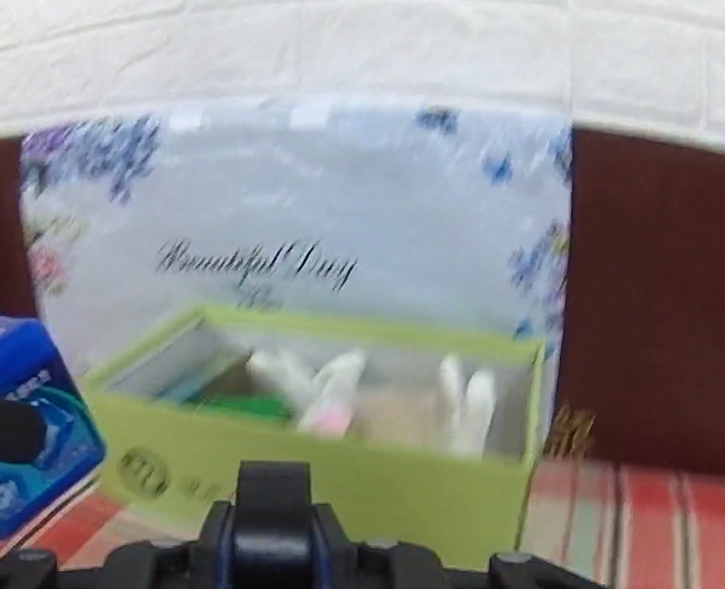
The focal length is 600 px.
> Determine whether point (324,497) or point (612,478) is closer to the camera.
Point (324,497).
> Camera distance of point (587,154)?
0.384 meters.
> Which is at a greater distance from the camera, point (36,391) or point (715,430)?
Point (715,430).
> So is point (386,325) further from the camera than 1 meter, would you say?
No.
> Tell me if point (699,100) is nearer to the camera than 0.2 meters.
No.
